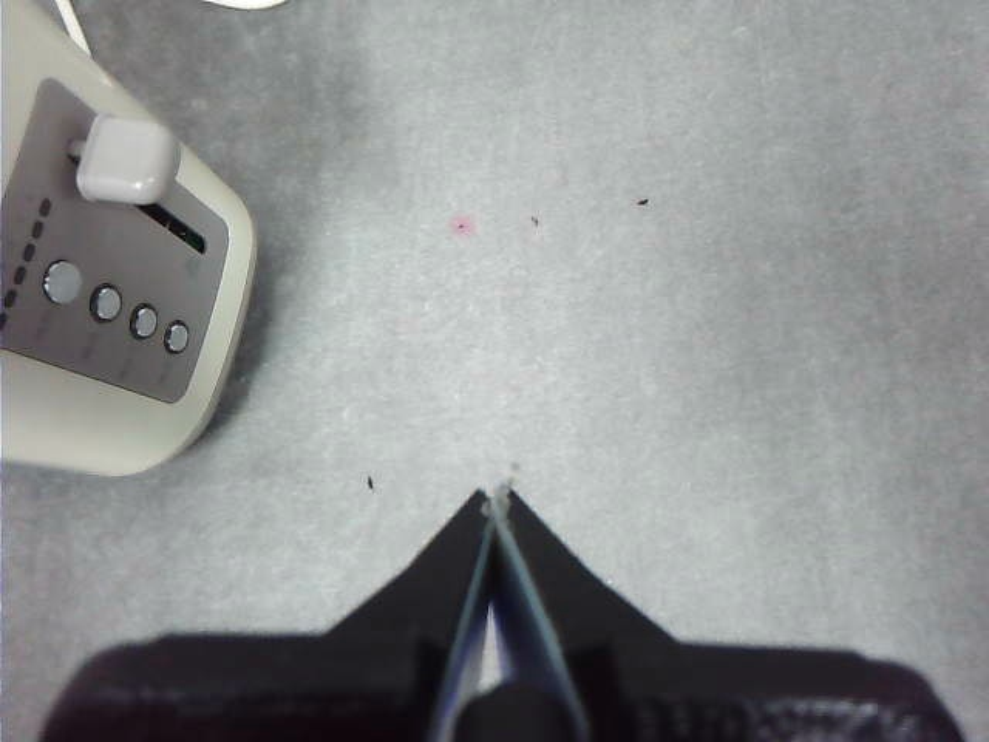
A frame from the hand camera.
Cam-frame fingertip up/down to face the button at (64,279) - Up.
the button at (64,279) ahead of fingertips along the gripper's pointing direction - 10.4 centimeters.
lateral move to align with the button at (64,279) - Left 14.1 centimeters.
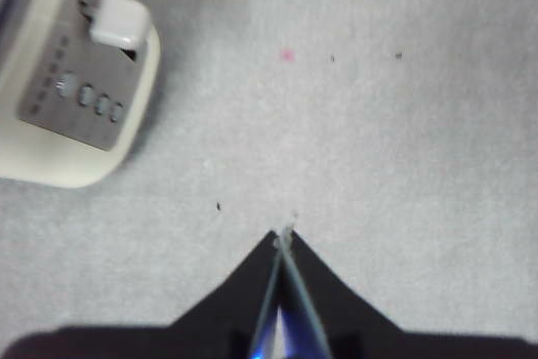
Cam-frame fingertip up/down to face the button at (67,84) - Up.
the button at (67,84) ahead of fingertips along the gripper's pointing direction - 12.6 centimeters.
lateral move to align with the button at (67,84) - Left 11.7 centimeters.
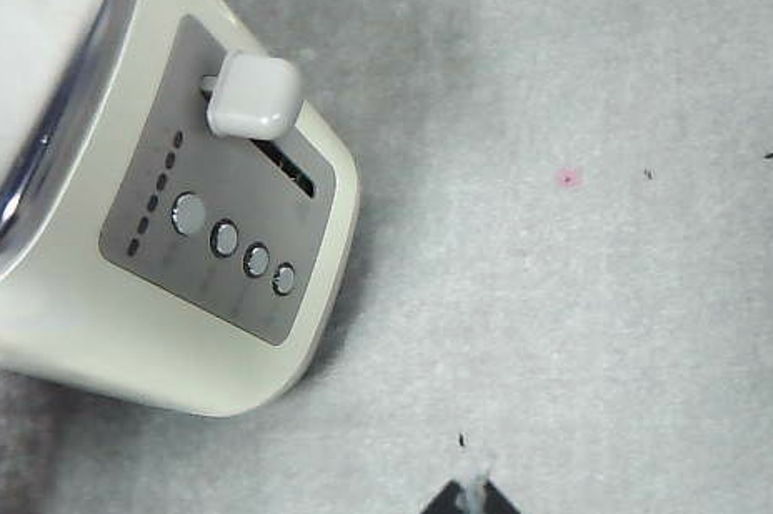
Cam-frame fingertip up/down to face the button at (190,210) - Up.
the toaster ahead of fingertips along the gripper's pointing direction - 11.9 centimeters.
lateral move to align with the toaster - Left 10.2 centimeters.
